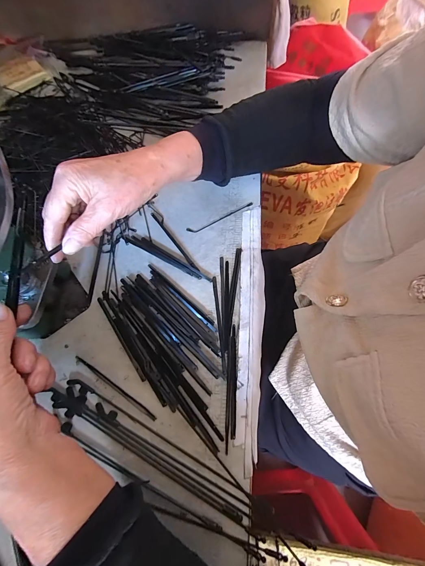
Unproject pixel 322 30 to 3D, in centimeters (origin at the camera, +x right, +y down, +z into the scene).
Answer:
(28.8, -66.2, 67.0)

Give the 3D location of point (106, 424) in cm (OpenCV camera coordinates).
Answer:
(-9.6, 12.8, 23.2)

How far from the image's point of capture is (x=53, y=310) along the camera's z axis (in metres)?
0.273

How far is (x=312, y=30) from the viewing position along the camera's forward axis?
693mm

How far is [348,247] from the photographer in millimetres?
244

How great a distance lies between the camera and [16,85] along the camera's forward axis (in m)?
0.413

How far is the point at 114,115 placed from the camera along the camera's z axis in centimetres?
37.9

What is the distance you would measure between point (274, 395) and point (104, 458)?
221 millimetres

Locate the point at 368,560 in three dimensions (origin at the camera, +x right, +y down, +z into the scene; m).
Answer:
(0.211, 0.374, 0.345)

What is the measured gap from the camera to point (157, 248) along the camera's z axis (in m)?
0.298

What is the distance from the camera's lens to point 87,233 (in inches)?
9.21

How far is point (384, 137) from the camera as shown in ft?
0.747

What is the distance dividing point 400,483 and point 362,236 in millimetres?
182

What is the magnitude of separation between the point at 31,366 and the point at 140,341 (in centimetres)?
9.1

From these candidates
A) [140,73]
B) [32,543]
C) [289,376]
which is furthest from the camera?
[140,73]

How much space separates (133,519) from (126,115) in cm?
45.8

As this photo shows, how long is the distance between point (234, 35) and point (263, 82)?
0.112 metres

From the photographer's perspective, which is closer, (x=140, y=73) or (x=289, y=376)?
(x=289, y=376)

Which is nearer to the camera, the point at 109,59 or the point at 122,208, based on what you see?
the point at 122,208

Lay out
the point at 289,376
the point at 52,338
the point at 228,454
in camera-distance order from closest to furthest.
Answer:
the point at 228,454
the point at 52,338
the point at 289,376

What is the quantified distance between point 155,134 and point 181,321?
27.2cm

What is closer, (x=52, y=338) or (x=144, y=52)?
(x=52, y=338)

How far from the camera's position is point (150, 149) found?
0.777 ft
